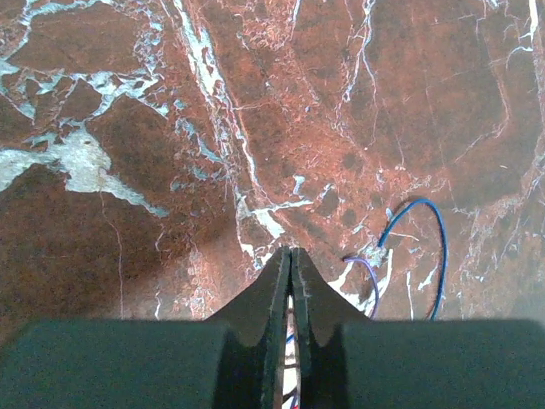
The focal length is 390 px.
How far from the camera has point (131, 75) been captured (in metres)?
0.139

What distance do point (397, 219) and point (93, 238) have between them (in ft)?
0.501

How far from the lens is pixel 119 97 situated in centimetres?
13.8

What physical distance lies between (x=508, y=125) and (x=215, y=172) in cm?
22.8

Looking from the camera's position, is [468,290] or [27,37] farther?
[468,290]

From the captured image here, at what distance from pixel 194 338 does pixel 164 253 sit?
12.0 cm

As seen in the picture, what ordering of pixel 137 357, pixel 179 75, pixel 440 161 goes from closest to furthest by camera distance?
1. pixel 137 357
2. pixel 179 75
3. pixel 440 161

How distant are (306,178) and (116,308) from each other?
3.75 inches

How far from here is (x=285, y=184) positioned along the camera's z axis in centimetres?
17.5

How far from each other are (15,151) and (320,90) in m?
0.124

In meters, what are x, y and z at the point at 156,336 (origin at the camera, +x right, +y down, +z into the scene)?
(-0.010, 0.011, 0.034)

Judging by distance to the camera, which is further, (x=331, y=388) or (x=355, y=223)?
(x=355, y=223)

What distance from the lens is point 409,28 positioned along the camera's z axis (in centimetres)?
21.3

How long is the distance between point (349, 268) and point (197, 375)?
173 millimetres

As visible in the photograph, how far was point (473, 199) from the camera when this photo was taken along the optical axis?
0.253m

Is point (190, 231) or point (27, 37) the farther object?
point (190, 231)

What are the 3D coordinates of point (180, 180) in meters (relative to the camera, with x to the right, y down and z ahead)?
(-0.035, -0.009, 0.150)

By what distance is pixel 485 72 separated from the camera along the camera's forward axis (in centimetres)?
25.4

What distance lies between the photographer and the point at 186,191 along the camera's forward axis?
0.498ft

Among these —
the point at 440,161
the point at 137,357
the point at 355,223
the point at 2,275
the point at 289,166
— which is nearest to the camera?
the point at 137,357

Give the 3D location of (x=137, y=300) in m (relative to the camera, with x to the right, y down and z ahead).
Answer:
(-0.049, 0.035, 0.144)

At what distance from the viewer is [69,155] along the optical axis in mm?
131

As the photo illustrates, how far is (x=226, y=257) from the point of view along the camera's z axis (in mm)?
162
